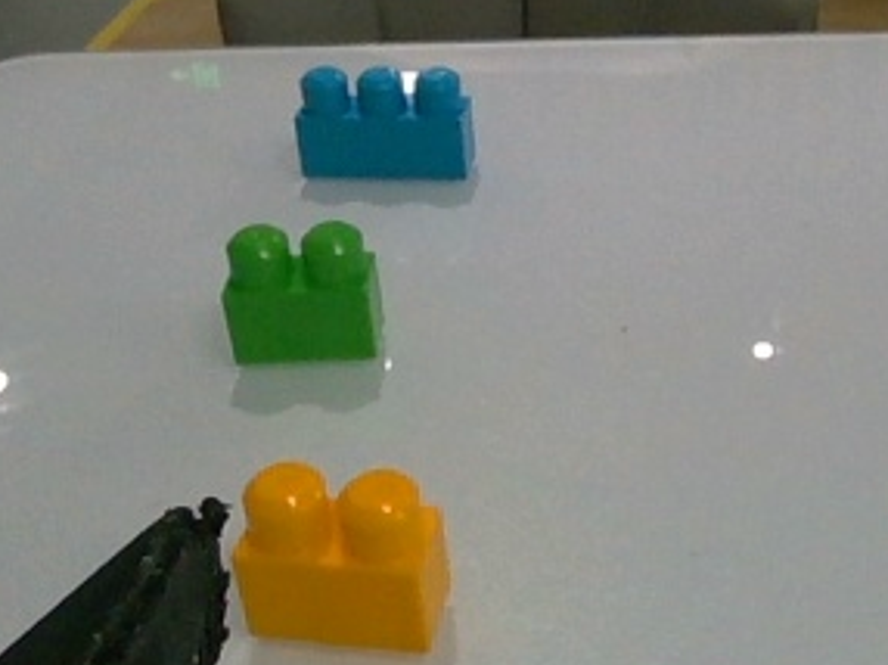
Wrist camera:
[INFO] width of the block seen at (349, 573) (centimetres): 7
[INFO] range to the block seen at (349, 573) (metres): 0.39
